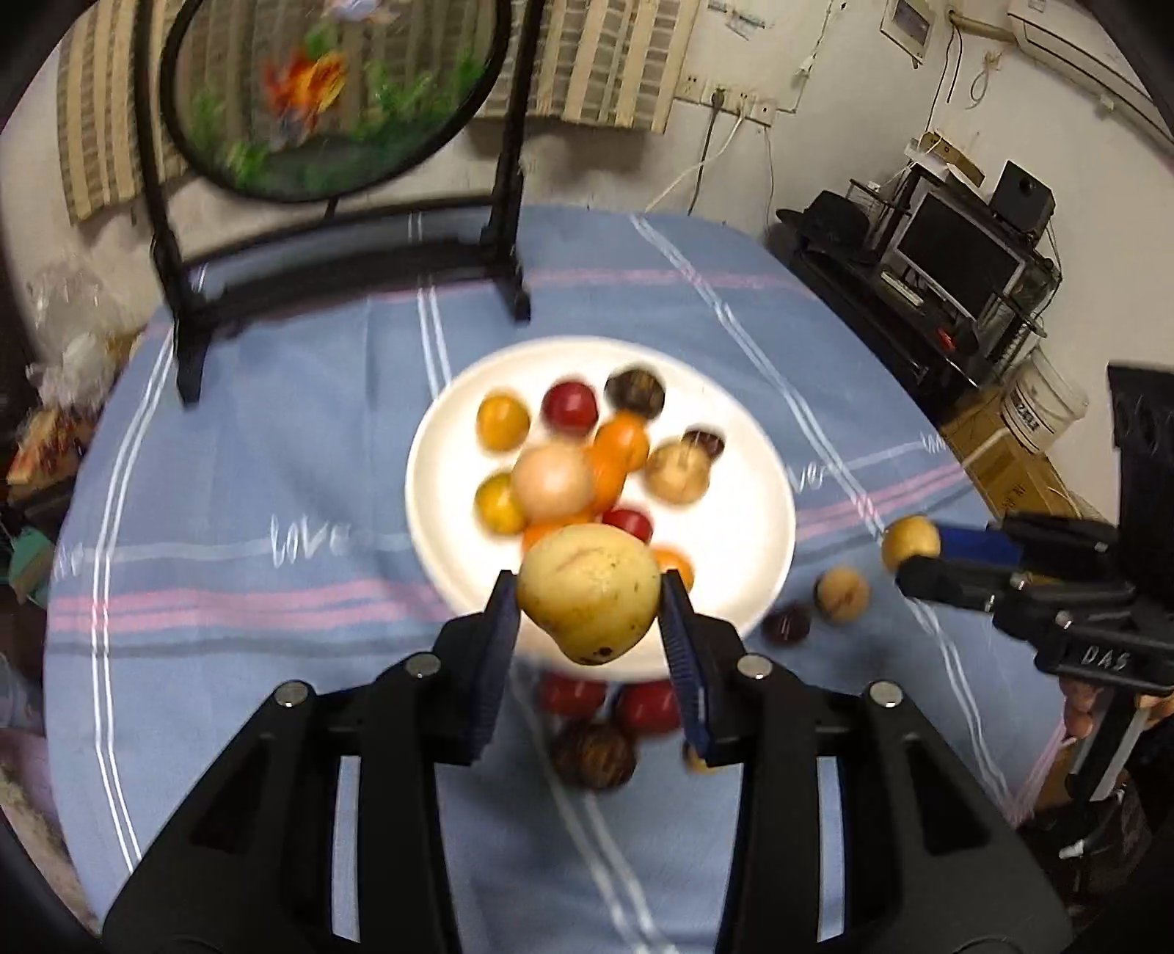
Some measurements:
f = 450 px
Query: need width of the yellow pear-shaped fruit at 588,596
Give it in mm.
Result: about 36 millimetres
Query: Of the two, the blue striped tablecloth at 257,454 and the yellow pear-shaped fruit at 588,596, which is closest to the camera?
Result: the yellow pear-shaped fruit
Query: Estimate how far from the lens the white plate at 749,470 is. Give it in mm.
Result: about 322 millimetres
